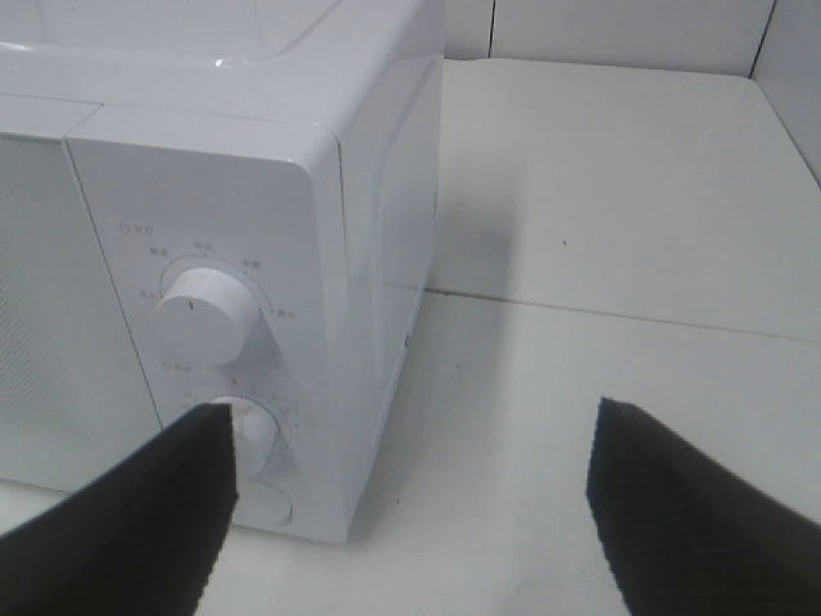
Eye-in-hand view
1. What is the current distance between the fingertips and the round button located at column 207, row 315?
15.2 cm.
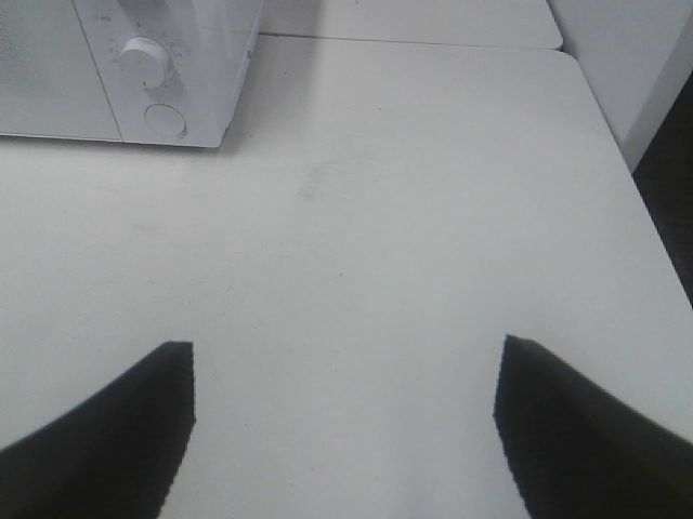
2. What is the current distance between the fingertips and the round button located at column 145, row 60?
39.0 cm.
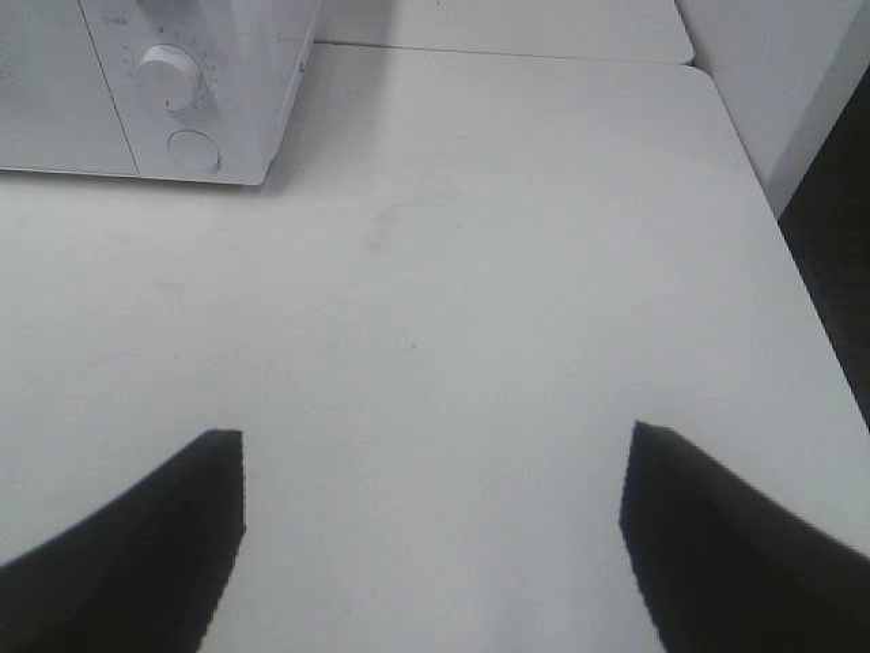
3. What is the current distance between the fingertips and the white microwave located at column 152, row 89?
40.1 cm.
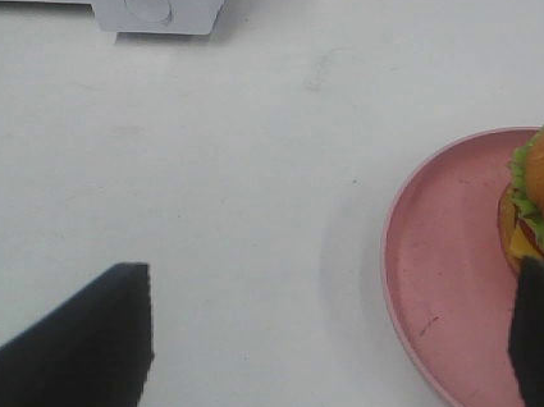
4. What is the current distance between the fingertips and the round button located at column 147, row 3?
42.9 cm.
